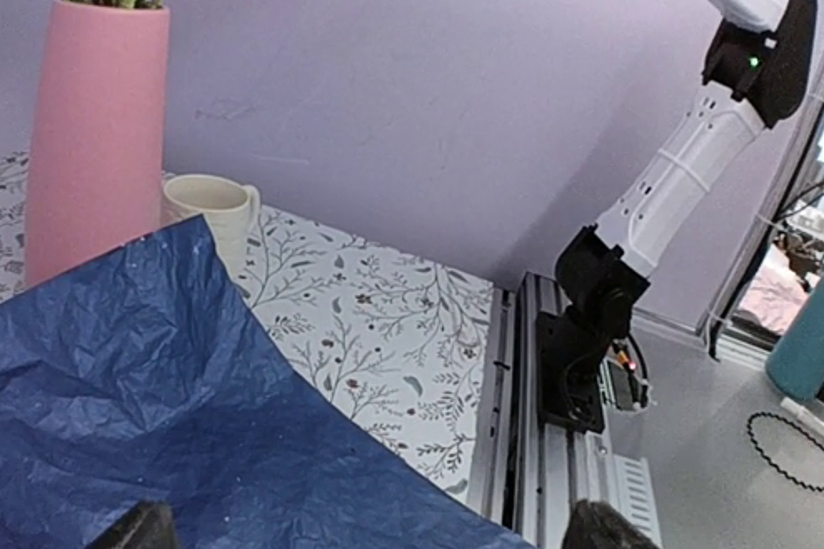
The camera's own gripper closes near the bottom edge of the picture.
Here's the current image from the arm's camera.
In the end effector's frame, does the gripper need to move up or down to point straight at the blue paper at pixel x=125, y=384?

In gripper coordinates, the vertical direction toward the blue paper at pixel x=125, y=384 is down.

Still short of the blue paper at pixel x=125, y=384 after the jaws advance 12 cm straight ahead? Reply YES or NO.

YES

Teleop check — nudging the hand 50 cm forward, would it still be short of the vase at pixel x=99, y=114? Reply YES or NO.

NO

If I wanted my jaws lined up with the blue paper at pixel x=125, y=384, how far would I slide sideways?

18.0 cm to the left to line up with the blue paper at pixel x=125, y=384.

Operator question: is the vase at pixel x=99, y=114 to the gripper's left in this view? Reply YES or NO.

YES

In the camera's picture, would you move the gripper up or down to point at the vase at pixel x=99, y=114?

It's up.

